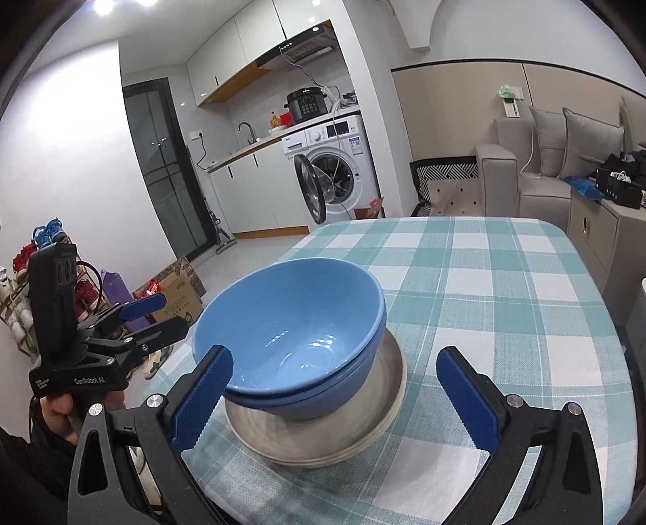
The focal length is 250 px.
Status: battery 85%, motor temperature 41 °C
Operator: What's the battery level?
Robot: 85%
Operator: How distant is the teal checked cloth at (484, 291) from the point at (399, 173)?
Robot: Approx. 1.33 meters.
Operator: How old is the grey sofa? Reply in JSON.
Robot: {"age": null, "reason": "The photo can't show how old the sofa is."}
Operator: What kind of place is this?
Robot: A home kitchen and living area
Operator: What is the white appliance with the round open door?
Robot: It is a front-loading washing machine.
